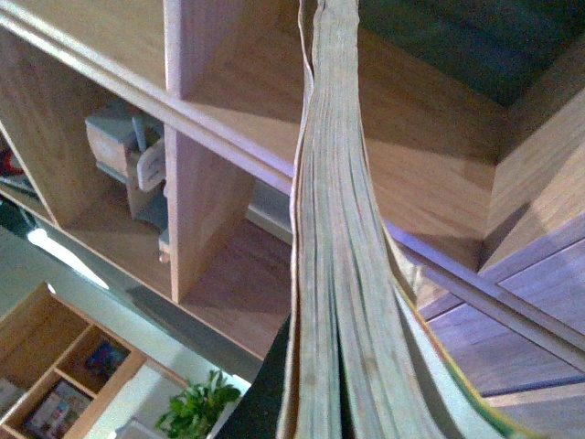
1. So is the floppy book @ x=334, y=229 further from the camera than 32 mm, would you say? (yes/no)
yes
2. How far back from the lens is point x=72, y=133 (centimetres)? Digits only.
73.6
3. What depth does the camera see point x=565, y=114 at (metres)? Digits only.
0.348
